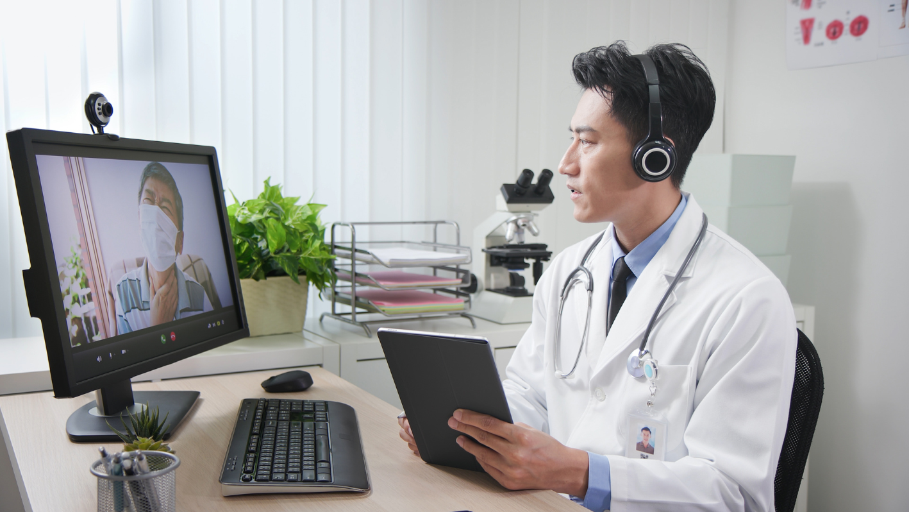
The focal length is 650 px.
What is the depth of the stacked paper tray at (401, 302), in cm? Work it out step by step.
Opposite edges: (338, 299), (464, 302)
Real size parallel to the image plane ≈ 36.2 cm
Size in the image = √((464 − 338)² + (302 − 299)²) = 126 px
Distance = focal length × real size / size in the image = 650 × 36.2 / 126 = 186.7 cm
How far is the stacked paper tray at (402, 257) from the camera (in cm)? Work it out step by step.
Opposite edges: (338, 257), (470, 257)
Real size parallel to the image plane ≈ 37.3 cm
Size in the image = 470 − 338 = 132 px
Distance = focal length × real size / size in the image = 650 × 37.3 / 132 = 183.7 cm
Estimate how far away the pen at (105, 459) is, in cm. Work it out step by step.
Opposite edges: (100, 446), (111, 475)
Real size parallel to the image plane ≈ 3.3 cm
Size in the image = √((111 − 100)² + (475 − 446)²) = 31 px
Distance = focal length × real size / size in the image = 650 × 3.3 / 31 = 69.2 cm
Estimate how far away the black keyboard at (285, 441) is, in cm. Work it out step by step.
Opposite edges: (218, 479), (368, 474)
Real size parallel to the image plane ≈ 22.1 cm
Size in the image = √((368 − 218)² + (479 − 474)²) = 150 px
Distance = focal length × real size / size in the image = 650 × 22.1 / 150 = 95.8 cm
